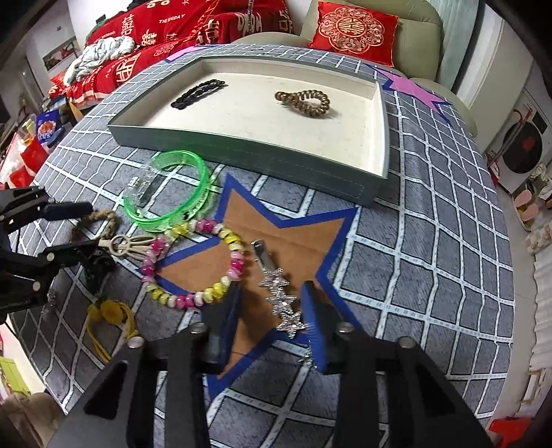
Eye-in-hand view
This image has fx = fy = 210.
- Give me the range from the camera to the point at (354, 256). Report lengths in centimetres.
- ~13.6 centimetres
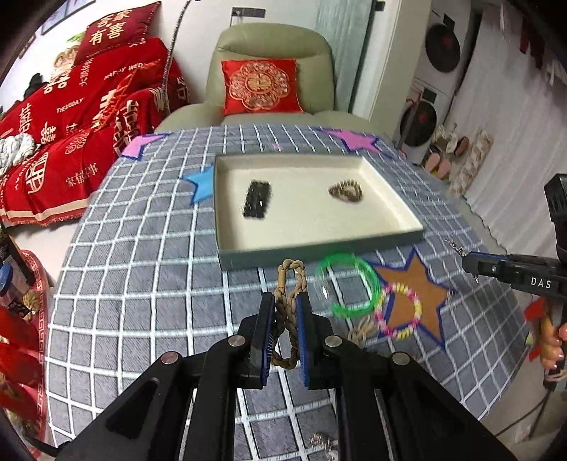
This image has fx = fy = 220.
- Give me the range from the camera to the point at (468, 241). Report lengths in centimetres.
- ~33.6 centimetres
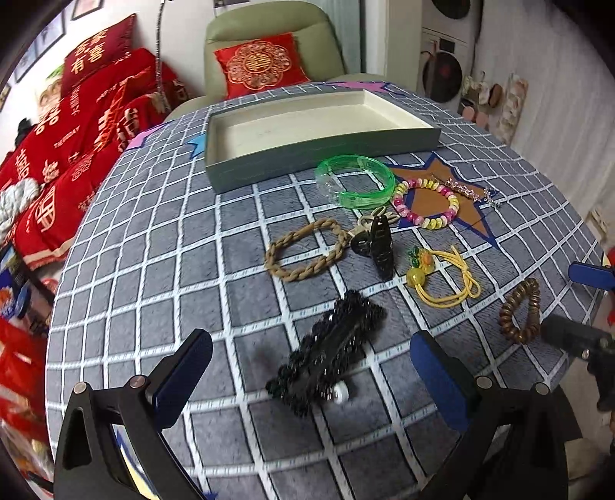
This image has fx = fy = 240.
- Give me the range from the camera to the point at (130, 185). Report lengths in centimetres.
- ~27.1 centimetres
